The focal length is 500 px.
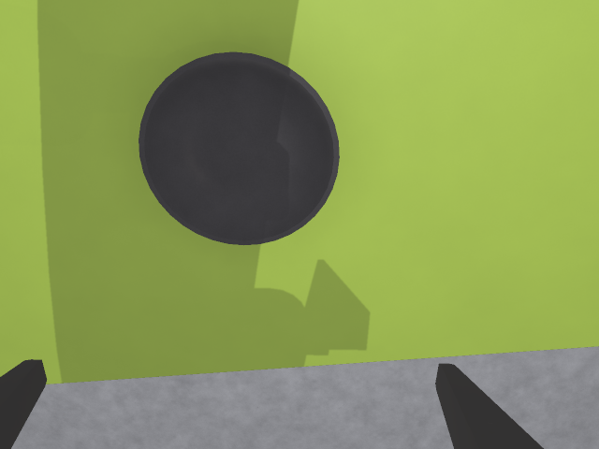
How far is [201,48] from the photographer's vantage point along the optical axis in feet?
0.86

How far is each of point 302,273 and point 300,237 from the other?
0.03 meters

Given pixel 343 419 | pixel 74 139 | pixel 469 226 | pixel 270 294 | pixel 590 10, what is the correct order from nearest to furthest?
pixel 590 10, pixel 74 139, pixel 469 226, pixel 270 294, pixel 343 419

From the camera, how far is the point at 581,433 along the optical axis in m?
1.62

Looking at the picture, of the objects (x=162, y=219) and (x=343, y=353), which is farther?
(x=343, y=353)

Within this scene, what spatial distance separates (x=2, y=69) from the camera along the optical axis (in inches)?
10.64

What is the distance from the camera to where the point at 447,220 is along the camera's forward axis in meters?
0.30

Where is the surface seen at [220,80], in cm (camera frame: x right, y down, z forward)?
(-4.2, -7.6, 26.2)

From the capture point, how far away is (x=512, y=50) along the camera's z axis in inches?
10.29

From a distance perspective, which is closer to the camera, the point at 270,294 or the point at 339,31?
the point at 339,31

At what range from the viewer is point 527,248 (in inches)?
12.33

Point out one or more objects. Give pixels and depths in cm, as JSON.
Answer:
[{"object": "bowl", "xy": [239, 148], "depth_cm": 28.3}]

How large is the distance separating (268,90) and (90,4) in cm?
10.0

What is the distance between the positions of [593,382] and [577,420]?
163 millimetres

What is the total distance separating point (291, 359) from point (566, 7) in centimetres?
27.1

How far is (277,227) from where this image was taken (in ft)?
0.94

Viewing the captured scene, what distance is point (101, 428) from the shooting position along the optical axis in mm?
1648

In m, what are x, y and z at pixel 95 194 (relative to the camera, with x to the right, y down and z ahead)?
(-0.124, -0.018, 0.302)
